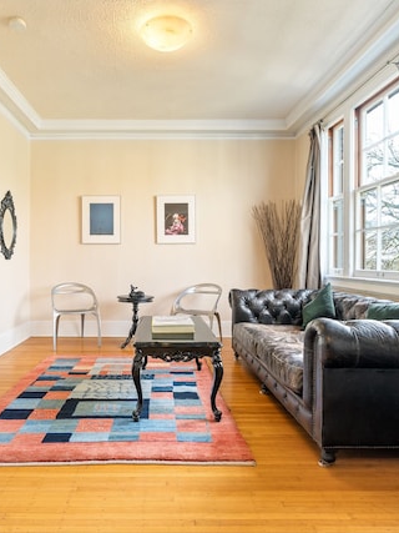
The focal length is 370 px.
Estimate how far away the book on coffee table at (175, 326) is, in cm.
257.8
